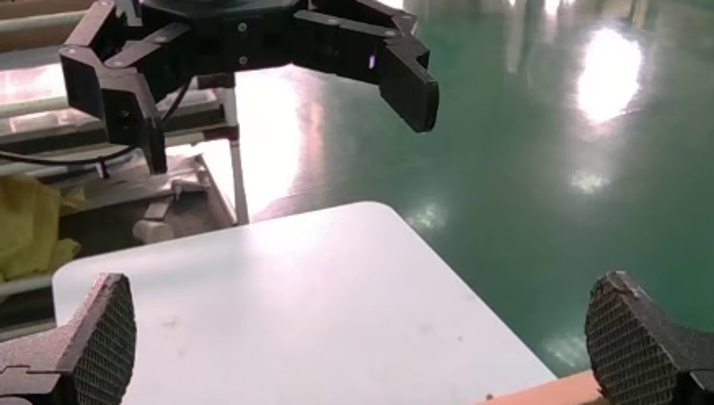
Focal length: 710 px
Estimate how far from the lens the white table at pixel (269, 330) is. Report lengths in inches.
34.9
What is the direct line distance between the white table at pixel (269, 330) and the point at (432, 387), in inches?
8.6
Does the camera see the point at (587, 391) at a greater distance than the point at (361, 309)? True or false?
False.
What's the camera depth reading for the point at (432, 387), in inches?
31.8
